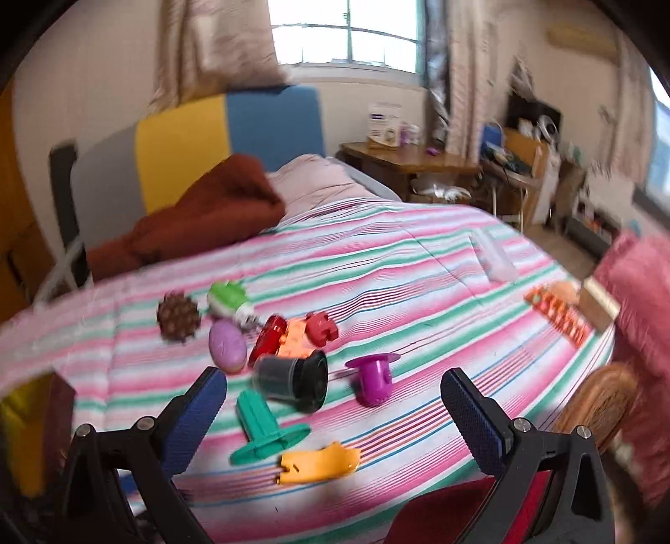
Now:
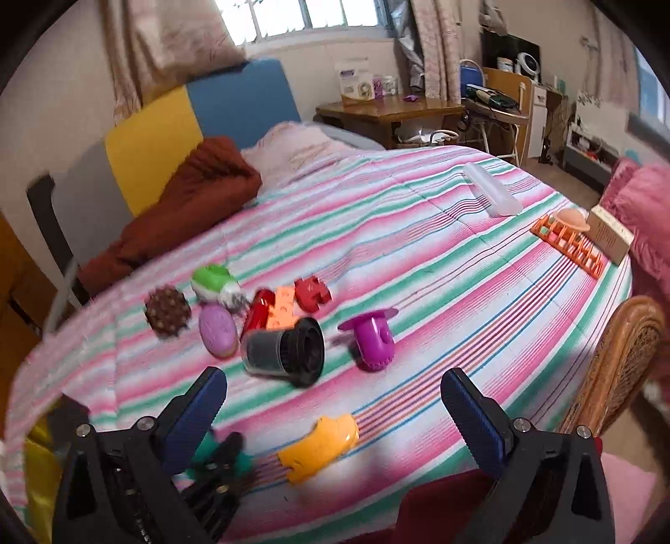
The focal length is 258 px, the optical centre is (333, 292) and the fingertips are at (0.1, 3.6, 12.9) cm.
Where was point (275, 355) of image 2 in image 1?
[287, 380]
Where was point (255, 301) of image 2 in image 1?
[268, 326]
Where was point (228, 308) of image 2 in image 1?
[241, 327]
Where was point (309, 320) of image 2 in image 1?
[320, 353]
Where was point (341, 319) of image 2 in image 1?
[347, 356]
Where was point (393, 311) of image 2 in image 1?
[395, 356]
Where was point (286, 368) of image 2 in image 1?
[295, 394]
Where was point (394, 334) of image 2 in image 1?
[393, 377]
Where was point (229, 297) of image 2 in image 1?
[244, 317]
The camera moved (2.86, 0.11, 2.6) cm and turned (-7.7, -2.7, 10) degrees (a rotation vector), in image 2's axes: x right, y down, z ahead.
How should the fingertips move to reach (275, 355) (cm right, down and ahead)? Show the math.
Same point in image 1: (287, 380)
Lens distortion: small
With the camera's turn undone = (287, 380) rotated by (7.7, 2.7, -10) degrees = (313, 348)
Shift in x = 313 - 275 = 38 px
Pixels from centre = 313 - 333 = -20 px
Depth = (focal length × move right - pixels from centre × move ahead) / shift = (258 × 2.86 - (-20) × 2.6) / 38 = (737.88 - (-52)) / 38 = 789.88 / 38 = 20.8 cm
Right of the camera ≈ -4.9 cm
Down from the camera ≈ 5.3 cm
From the fingertips = (right, down, depth) - fingertips = (-4.9, 5.3, 20.8) - (0.1, 3.6, 12.9) = (-5.0, 1.7, 7.9) cm
Between the fingers? no
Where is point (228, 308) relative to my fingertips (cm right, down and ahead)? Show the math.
Same point in image 1: (241, 327)
Lens distortion: small
With the camera's turn undone = (241, 327) rotated by (7.7, 2.7, -10) degrees = (260, 306)
Shift in x = 260 - 228 = 32 px
Pixels from centre = 260 - 333 = -73 px
Depth = (focal length × move right - pixels from centre × move ahead) / shift = (258 × 2.86 - (-73) × 2.6) / 32 = (737.88 - (-189.8)) / 32 = 927.68 / 32 = 29.0 cm
Right of the camera ≈ -12.6 cm
Down from the camera ≈ 2.0 cm
From the fingertips = (right, down, depth) - fingertips = (-12.6, 2.0, 29.0) - (0.1, 3.6, 12.9) = (-12.7, -1.6, 16.1) cm
Between the fingers? no
